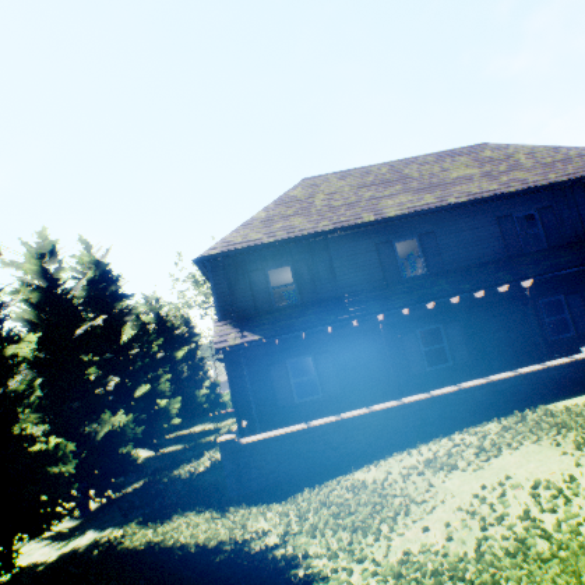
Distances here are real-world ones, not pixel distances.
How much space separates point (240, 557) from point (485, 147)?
73.4 ft

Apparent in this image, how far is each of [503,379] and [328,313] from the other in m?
6.26

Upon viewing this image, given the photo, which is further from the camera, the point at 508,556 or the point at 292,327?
the point at 292,327

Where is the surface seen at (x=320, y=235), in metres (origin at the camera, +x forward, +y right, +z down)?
(16.72, 1.05, -2.12)

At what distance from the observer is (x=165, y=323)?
34628mm

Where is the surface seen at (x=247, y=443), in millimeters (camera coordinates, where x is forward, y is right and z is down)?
(10886, -1090, 3709)

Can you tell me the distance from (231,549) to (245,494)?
309cm

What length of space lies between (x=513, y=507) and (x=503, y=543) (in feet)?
3.25

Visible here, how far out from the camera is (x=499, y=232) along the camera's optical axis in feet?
57.2

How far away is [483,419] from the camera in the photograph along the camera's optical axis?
10.8 metres

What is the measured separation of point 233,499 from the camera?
11132mm

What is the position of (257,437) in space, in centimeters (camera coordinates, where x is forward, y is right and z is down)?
(1096, -86, 360)

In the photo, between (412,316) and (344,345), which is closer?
(412,316)

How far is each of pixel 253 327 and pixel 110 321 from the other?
10073mm

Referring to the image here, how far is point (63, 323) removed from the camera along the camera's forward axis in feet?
57.3

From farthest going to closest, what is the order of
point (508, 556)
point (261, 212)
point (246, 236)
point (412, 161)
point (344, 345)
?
point (412, 161), point (261, 212), point (246, 236), point (344, 345), point (508, 556)

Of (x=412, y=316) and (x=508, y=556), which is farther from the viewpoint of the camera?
(x=412, y=316)

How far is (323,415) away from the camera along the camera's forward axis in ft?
52.5

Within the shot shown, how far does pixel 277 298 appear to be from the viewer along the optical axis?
26.8 metres

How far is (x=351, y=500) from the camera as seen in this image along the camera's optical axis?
27.5ft

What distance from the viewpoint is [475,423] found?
35.7ft

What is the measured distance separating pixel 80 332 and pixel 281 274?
917 cm

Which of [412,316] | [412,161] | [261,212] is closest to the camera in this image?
[412,316]
